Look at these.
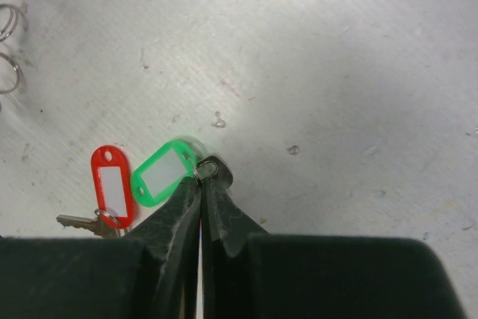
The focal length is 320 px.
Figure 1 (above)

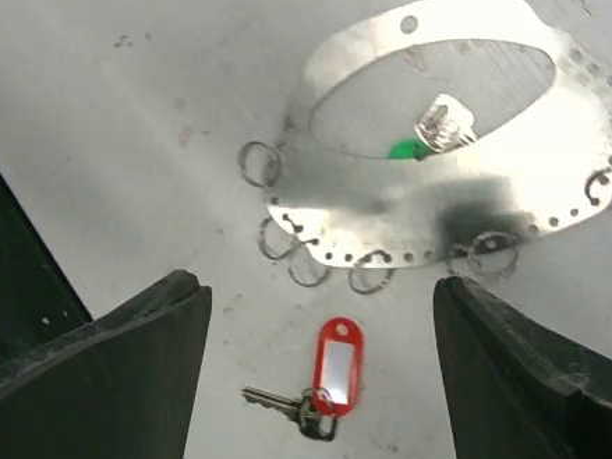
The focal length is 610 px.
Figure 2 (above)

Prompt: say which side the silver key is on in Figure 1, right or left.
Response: Left.

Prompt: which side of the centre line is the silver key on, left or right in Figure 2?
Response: Right.

